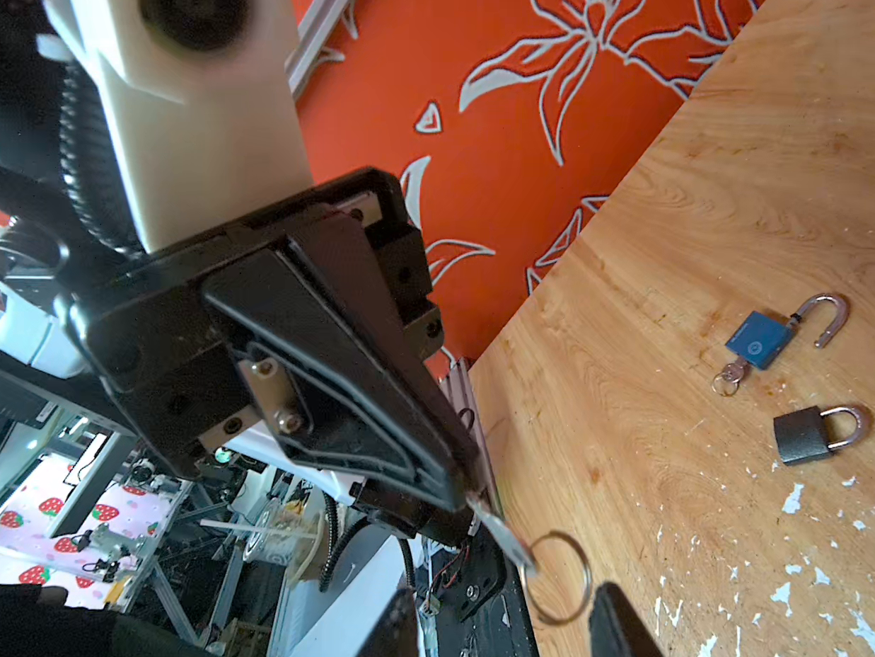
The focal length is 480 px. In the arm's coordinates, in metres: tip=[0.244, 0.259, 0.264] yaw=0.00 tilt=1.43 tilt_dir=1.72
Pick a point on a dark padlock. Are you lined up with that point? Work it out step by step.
Dark padlock: at (802, 435)
Where the gripper would land if it went straight down: below the picture
Offset right in the picture ~ 0.032 m
Offset up in the picture ~ 0.160 m
Picture right, in the arm's axes = (cos(yaw), sin(yaw)) = (cos(0.00), sin(0.00)) = (1.000, 0.000)
Picture up, in the arm's axes = (-sin(yaw), cos(yaw)) = (0.000, 1.000)
Move = offset right * picture right + offset up * picture up = 0.032 * (1.000, 0.000) + 0.160 * (0.000, 1.000) = (0.032, 0.160) m
Goal = tip + move = (0.244, 0.259) + (0.032, 0.160) = (0.276, 0.419) m
Length of the move = sqrt(0.032**2 + 0.160**2) = 0.163 m
Lined up (within 0.02 m)? 0.163 >= 0.02, so no
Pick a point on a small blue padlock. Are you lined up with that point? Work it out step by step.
Small blue padlock: at (760, 338)
Where the gripper would land if it went straight down: below the picture
Offset right in the picture ~ 0.042 m
Offset up in the picture ~ 0.243 m
Picture right, in the arm's axes = (cos(yaw), sin(yaw)) = (cos(0.00), sin(0.00)) = (1.000, 0.000)
Picture up, in the arm's axes = (-sin(yaw), cos(yaw)) = (0.000, 1.000)
Move = offset right * picture right + offset up * picture up = 0.042 * (1.000, 0.000) + 0.243 * (0.000, 1.000) = (0.042, 0.243) m
Goal = tip + move = (0.244, 0.259) + (0.042, 0.243) = (0.286, 0.502) m
Length of the move = sqrt(0.042**2 + 0.243**2) = 0.247 m
Lined up (within 0.02 m)? 0.247 >= 0.02, so no
